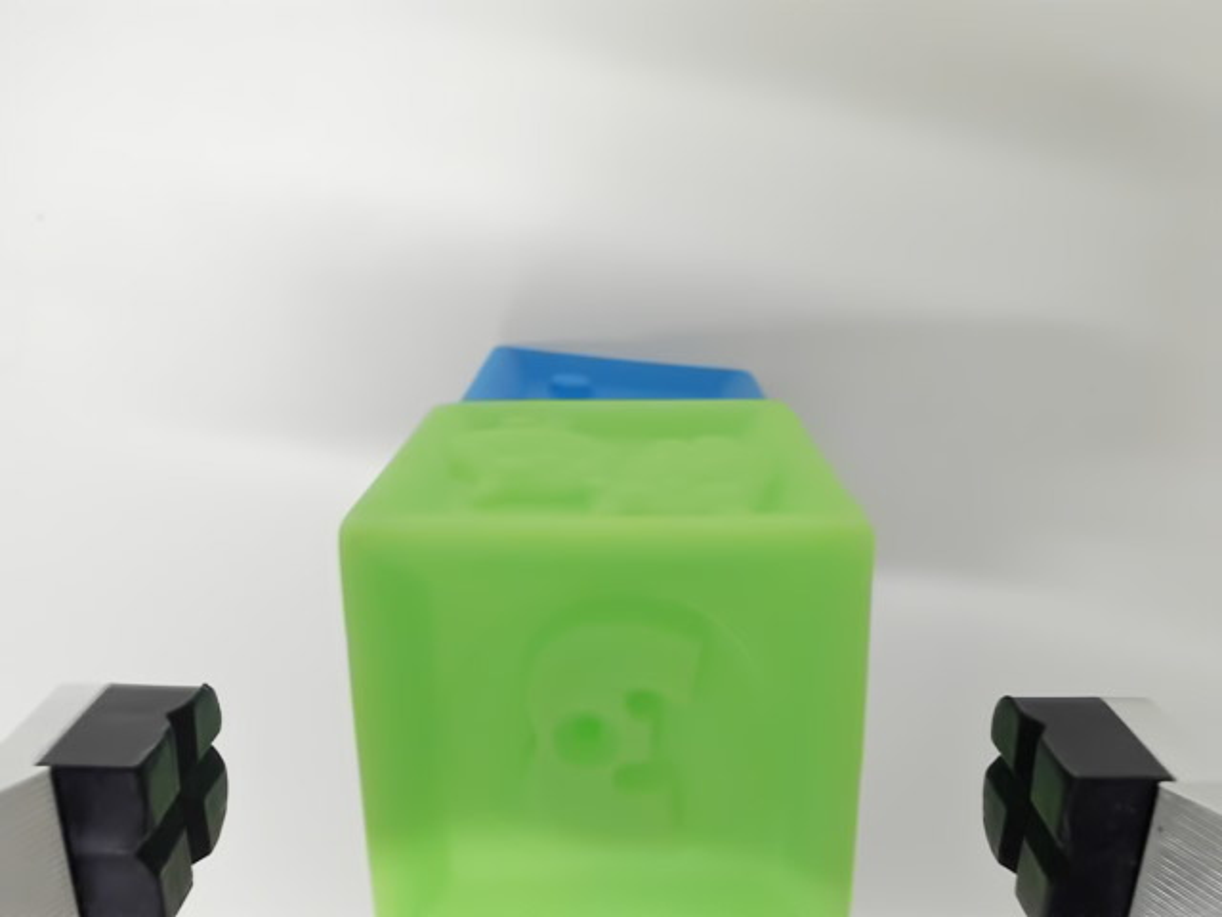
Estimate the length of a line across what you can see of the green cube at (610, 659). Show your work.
Actual size: about 5.4 cm
Edge pixels: (350, 659), (865, 659)
Size in the image = 865 - 350 = 515 px
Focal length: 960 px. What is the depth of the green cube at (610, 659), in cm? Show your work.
Depth = focal length * actual size / size in the image = 960 * 5.4 / 515 = 10.1 cm
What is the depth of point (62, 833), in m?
0.089
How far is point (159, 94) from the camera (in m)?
0.184
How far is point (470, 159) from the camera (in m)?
0.186
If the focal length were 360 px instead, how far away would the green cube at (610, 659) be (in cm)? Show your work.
Depth = focal length * actual size / size in the image = 360 * 5.4 / 515 = 3.8 cm
